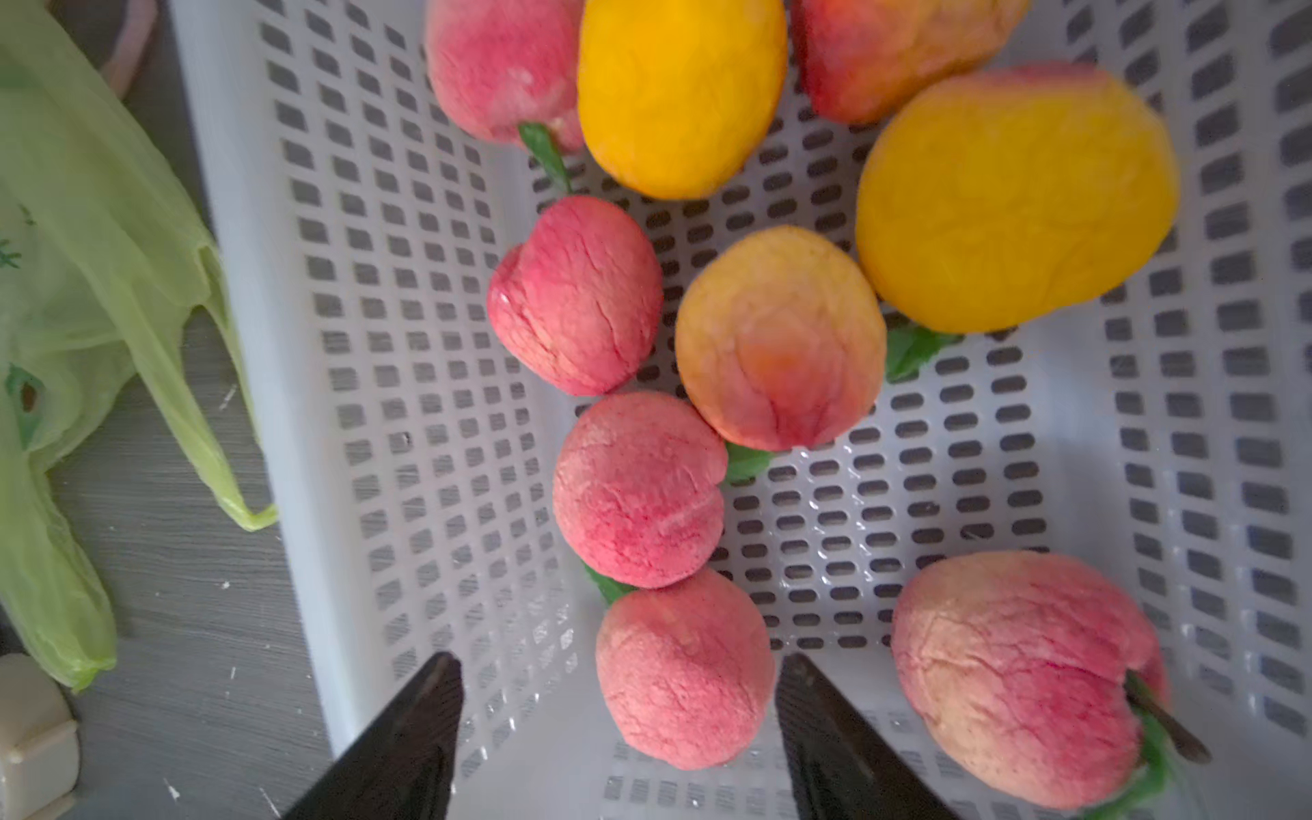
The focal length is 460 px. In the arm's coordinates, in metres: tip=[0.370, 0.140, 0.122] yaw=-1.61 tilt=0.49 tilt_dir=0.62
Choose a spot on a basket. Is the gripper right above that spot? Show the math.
Basket: at (397, 356)
Where the gripper would land: (692, 562)
Offset right in the image ≈ -0.096 m
Offset up in the image ≈ 0.063 m
Image right, in the arm's axes = (cos(yaw), sin(yaw)) = (cos(-1.61), sin(-1.61)) = (-0.039, -0.999)
Image up, in the arm's axes = (-sin(yaw), cos(yaw)) = (0.999, -0.039)
Move = offset right · image right + offset up · image up = -0.096 · (-0.039, -0.999) + 0.063 · (0.999, -0.039) = (0.067, 0.093) m
Target = tip + move = (0.370, 0.140) + (0.067, 0.093) = (0.437, 0.233) m
Length of the move = √(0.067² + 0.093²) = 0.115 m
Lined up (within 0.02 m)? 0.115 ≥ 0.02, so no
